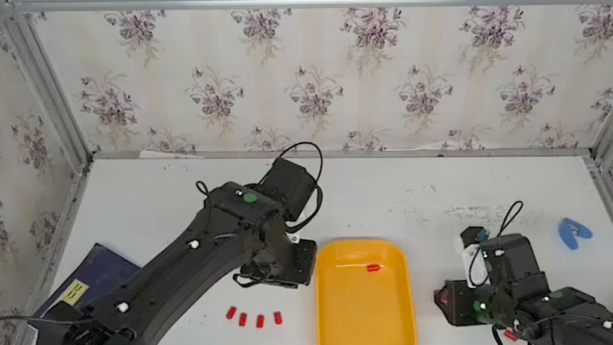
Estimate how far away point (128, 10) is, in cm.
100.7
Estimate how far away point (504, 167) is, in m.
1.24
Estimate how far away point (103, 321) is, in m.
0.47
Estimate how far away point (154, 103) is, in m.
1.16
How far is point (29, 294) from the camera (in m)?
1.05
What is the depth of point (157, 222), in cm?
111.4
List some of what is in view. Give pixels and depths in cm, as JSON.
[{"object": "blue plastic clip", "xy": [567, 227], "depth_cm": 108.4}]
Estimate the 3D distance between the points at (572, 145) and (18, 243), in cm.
119.7
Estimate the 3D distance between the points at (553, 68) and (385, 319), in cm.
62.1
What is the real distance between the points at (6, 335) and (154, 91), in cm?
54.1
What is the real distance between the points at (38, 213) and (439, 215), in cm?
81.4
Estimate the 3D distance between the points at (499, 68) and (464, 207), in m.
0.29
